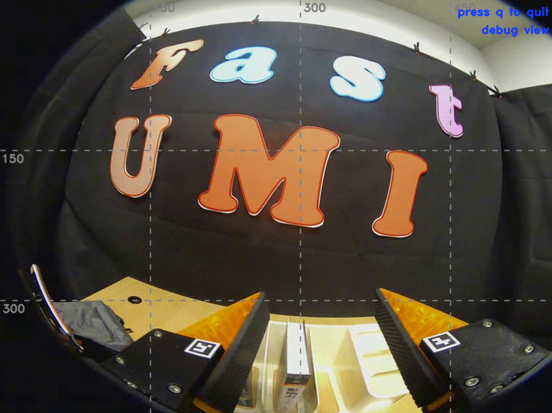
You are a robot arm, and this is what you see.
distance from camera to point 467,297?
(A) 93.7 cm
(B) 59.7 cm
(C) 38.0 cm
B
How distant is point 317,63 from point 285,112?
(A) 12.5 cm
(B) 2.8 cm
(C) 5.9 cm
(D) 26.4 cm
D
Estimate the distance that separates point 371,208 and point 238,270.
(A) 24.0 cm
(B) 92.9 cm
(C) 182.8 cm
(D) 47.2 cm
D
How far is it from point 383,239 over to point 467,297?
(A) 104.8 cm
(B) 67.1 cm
B
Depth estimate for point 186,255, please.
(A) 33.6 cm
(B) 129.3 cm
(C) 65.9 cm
C
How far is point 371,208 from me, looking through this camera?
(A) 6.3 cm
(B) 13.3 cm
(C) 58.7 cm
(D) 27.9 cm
C
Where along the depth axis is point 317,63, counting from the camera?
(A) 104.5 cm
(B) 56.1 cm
B
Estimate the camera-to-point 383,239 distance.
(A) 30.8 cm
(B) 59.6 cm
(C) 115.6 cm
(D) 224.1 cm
B
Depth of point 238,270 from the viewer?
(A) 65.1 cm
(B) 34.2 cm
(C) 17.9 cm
A
